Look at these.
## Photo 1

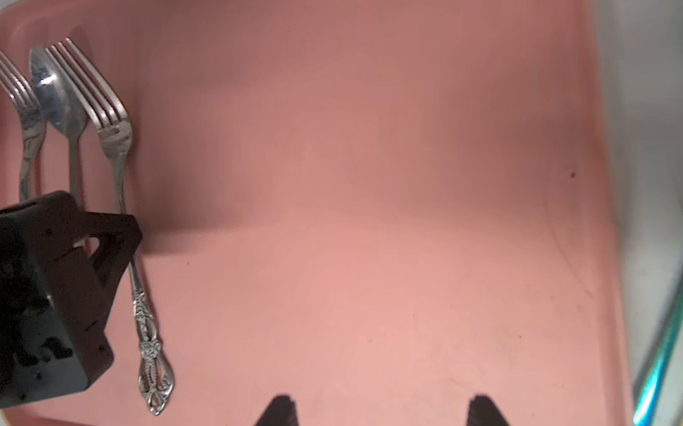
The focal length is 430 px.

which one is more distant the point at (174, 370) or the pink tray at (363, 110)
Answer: the point at (174, 370)
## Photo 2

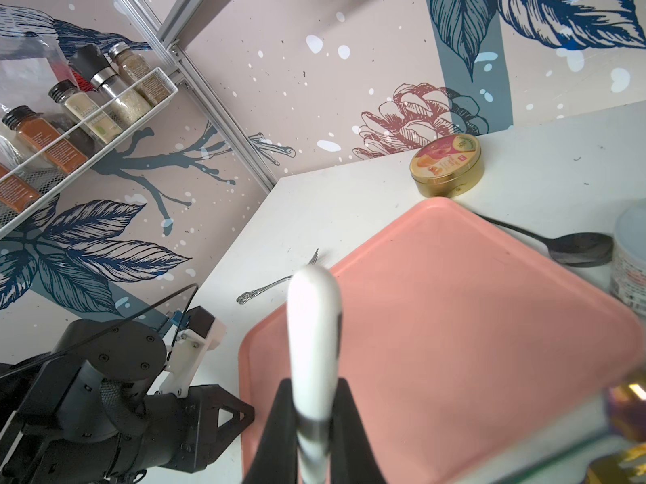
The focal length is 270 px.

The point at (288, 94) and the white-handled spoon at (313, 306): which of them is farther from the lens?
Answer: the point at (288, 94)
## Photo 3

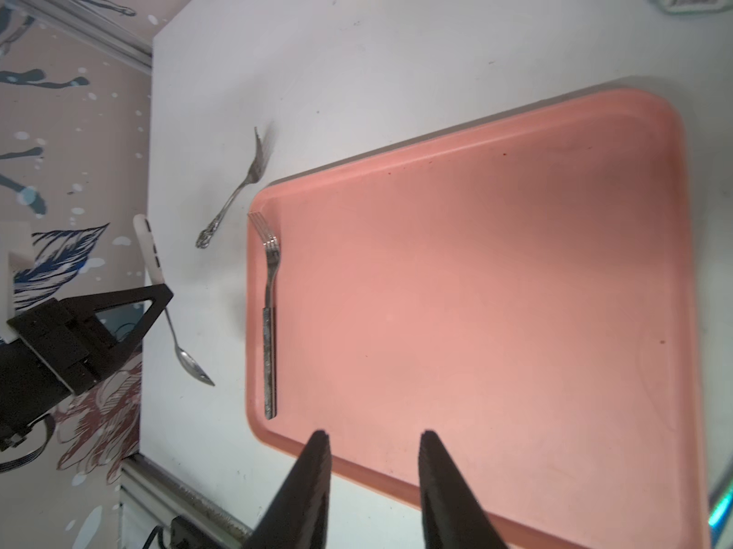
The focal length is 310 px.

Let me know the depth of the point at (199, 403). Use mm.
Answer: approximately 446 mm
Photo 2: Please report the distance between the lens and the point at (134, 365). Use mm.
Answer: approximately 198 mm
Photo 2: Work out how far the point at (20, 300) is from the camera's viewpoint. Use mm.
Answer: approximately 479 mm
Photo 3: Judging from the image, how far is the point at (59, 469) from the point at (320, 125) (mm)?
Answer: approximately 670 mm
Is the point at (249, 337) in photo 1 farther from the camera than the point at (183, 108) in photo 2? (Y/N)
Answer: N
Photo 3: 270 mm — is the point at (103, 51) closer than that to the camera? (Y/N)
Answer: N
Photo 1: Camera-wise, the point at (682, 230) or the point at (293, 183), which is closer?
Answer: the point at (682, 230)
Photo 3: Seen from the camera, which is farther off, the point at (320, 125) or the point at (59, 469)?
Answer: the point at (59, 469)
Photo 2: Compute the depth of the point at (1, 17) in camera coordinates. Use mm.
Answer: approximately 447 mm
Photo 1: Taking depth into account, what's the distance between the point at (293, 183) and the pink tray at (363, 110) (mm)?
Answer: approximately 51 mm
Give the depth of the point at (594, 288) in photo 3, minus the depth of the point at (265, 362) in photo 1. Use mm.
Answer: -49 mm
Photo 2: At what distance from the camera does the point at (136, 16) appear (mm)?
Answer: approximately 577 mm
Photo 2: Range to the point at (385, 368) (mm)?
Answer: approximately 296 mm
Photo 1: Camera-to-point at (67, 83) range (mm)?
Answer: approximately 278 mm
